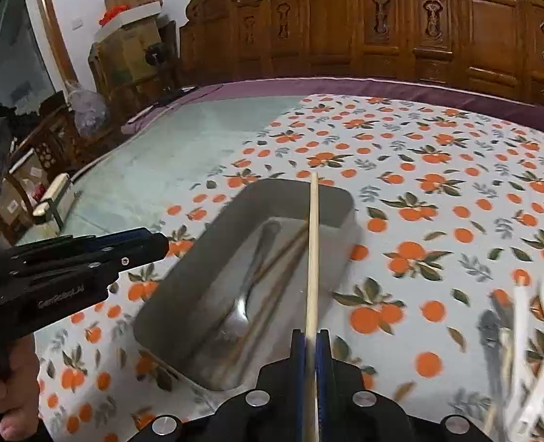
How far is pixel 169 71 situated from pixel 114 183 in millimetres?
1448

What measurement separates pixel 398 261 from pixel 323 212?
9.2 cm

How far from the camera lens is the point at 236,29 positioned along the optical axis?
142.0 centimetres

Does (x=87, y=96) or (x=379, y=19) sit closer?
(x=379, y=19)

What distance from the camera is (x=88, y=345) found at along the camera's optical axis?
27.3 centimetres

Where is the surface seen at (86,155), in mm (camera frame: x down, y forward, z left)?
(-377, 1320, 973)

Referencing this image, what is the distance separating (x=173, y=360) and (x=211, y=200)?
0.237 meters

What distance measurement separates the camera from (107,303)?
31.7cm

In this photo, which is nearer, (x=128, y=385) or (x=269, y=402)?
(x=269, y=402)

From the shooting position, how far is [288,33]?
4.166 feet

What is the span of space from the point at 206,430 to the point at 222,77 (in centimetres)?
182.1

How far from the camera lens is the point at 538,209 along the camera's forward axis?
26.1cm

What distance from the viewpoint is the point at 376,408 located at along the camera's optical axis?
0.212 ft

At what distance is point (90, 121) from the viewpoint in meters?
1.538

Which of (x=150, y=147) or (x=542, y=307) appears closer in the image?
(x=542, y=307)

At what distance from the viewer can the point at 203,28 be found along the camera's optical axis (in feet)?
5.023

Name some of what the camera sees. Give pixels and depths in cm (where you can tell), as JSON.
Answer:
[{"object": "chopstick", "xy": [312, 250]}, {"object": "metal tray", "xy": [336, 211], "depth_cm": 29.3}]

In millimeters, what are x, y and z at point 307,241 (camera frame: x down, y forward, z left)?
(21, 306, -37)
